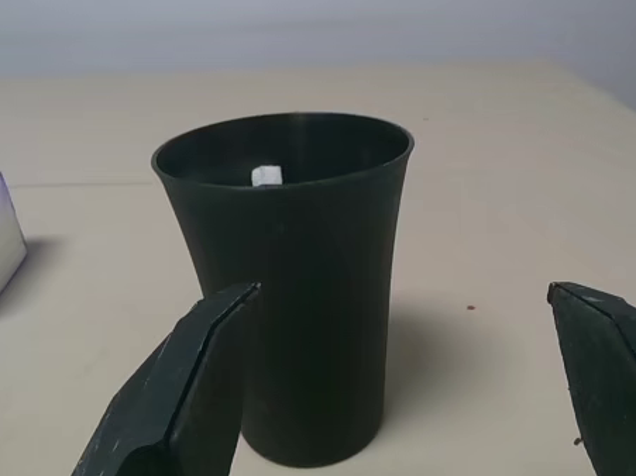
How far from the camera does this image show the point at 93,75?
1.079 m

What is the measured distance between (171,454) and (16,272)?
334 millimetres

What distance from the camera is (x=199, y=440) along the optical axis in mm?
86

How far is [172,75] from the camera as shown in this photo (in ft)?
3.376

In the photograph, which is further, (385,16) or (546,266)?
(385,16)

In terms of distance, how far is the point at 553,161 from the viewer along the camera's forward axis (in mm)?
503

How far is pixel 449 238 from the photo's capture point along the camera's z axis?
372 mm

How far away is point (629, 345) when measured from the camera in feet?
0.290

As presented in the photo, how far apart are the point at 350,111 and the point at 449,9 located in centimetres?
70.6

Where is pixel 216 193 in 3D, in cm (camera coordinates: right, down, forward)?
(-2.7, -1.2, 15.0)

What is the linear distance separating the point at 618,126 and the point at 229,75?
0.651m

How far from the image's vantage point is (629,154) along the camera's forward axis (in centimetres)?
51.1

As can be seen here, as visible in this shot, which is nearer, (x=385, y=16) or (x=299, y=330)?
(x=299, y=330)

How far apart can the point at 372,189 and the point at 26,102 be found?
0.876 metres

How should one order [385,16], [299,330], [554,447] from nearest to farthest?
[299,330] → [554,447] → [385,16]

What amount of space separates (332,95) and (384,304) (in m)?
0.656

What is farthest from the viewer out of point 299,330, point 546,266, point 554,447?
point 546,266

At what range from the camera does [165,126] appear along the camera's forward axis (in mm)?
687

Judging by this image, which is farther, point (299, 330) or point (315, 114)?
point (315, 114)

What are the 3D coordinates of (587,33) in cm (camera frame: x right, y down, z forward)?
(61.7, -47.1, 125.0)

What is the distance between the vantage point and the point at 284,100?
30.72 inches

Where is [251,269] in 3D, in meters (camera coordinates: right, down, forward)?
(-0.019, 0.009, 0.164)

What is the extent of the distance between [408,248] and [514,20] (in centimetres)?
109.3
